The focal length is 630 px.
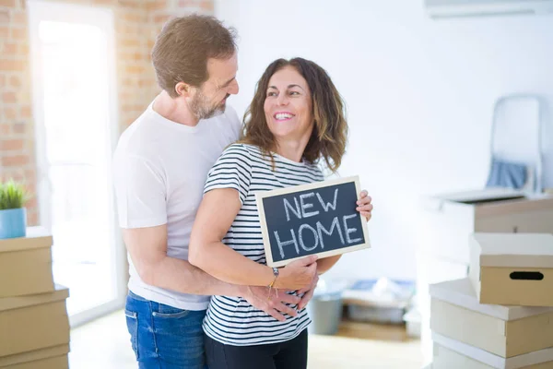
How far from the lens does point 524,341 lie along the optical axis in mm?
1900

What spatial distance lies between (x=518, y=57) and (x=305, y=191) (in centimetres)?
240

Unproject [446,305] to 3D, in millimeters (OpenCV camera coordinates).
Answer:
(549, 391, 2043)

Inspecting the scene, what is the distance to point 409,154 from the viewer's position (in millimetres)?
3896

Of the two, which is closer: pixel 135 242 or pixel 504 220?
pixel 135 242

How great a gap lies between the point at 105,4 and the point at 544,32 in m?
2.61

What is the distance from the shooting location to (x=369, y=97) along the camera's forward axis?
3.97 m

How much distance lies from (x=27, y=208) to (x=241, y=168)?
239cm

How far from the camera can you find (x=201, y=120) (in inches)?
66.7

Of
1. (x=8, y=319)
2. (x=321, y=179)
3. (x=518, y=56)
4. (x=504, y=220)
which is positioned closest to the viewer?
(x=321, y=179)

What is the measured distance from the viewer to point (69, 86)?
3982 mm

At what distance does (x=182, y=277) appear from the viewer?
1.52 m

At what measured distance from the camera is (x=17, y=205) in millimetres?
2314

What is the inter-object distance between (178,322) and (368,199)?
0.59 metres

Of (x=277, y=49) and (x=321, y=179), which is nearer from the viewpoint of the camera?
(x=321, y=179)

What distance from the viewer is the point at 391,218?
3980mm

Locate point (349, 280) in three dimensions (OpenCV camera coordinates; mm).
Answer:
(480, 631, 4148)

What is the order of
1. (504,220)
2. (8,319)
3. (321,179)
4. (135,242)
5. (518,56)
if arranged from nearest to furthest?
1. (135,242)
2. (321,179)
3. (8,319)
4. (504,220)
5. (518,56)

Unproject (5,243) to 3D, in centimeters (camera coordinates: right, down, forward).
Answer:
(-94, 20, 221)

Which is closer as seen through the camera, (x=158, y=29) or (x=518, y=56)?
(x=518, y=56)

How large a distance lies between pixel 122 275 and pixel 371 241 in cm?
168

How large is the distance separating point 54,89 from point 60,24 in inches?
15.4

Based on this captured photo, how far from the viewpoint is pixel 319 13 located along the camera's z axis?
13.2ft
